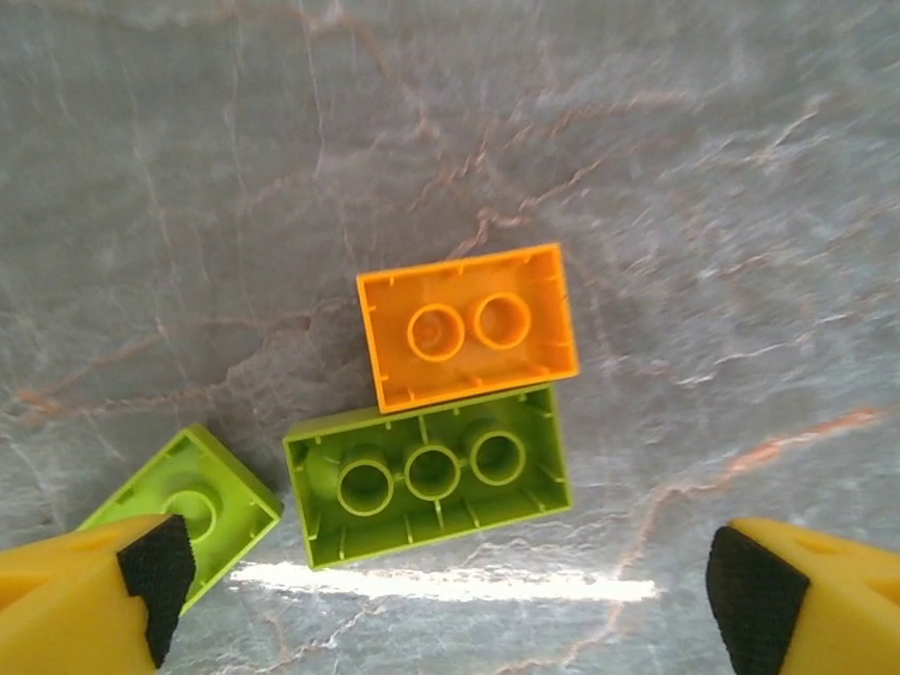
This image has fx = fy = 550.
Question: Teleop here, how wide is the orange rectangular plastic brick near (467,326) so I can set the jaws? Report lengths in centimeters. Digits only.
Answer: 3.1

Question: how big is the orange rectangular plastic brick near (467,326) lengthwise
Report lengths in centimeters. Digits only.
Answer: 4.7

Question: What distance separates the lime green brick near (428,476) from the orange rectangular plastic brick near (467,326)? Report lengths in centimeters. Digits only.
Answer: 3.7

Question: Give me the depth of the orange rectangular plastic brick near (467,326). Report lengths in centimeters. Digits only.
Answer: 13.2

